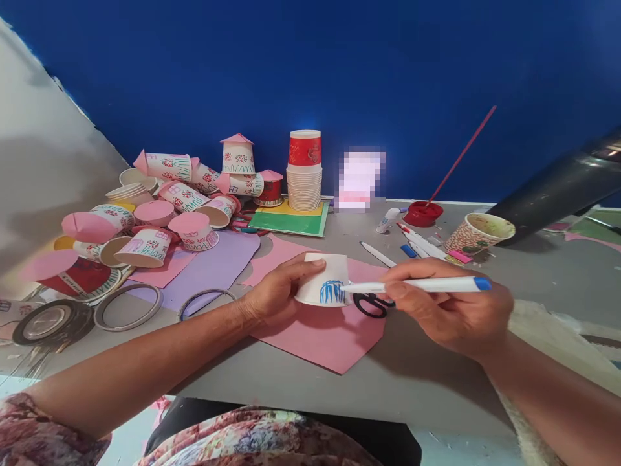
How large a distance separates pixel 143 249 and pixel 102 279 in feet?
0.28

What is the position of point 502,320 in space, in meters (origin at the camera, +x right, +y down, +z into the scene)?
(0.134, 0.082, 0.160)

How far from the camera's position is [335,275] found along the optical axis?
24.5cm

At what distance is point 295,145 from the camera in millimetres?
365

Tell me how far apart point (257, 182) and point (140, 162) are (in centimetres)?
20.3

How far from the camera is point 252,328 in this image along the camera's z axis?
22.8 centimetres

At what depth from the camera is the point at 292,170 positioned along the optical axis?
15.88 inches

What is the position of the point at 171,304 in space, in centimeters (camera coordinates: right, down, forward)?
(-20.7, 14.1, 28.3)

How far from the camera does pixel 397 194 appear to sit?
47.2 centimetres

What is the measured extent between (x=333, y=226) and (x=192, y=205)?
11.29 inches

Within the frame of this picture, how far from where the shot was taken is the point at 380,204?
20.48 inches

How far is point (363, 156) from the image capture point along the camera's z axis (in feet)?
1.41

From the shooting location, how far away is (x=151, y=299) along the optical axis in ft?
0.92

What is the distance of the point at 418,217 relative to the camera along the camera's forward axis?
45.7 centimetres

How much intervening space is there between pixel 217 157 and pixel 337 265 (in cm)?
37.1

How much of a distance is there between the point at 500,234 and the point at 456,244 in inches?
2.66

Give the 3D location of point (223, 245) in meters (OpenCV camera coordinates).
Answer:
(-0.168, 0.033, 0.380)

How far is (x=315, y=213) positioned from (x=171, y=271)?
320mm
